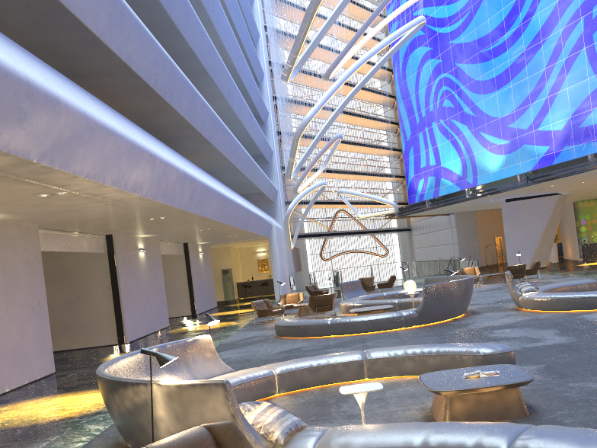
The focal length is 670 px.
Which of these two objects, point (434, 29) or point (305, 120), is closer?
point (305, 120)

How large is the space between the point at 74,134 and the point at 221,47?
2242cm

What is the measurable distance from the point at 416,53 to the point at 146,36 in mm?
32359

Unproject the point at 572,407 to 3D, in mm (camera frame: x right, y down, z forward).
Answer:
(2904, 1940, 6936)

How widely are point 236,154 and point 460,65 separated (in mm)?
17418

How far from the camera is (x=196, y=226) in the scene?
22483mm

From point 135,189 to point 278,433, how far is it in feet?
25.9

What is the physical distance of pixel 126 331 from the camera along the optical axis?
69.4 ft

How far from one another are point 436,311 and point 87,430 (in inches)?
372

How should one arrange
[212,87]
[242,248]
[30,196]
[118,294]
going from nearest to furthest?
[30,196]
[118,294]
[212,87]
[242,248]

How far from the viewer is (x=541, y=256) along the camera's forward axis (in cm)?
3715

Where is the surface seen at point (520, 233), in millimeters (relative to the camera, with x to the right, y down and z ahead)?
(12504, 529, 37498)

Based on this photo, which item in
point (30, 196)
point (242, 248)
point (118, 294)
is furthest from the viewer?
point (242, 248)

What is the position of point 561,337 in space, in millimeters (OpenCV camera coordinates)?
(4662, 2013, 11661)

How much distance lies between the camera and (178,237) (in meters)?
27.3

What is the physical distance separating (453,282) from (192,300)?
18.0 m

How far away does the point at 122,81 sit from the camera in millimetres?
16851

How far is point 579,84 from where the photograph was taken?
28.5m

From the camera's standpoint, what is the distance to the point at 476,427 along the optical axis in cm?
509

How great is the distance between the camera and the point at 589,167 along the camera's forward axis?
25861 mm

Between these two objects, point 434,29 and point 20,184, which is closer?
point 20,184

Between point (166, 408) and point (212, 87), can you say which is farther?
point (212, 87)

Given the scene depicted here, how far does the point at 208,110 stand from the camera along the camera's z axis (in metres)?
20.2
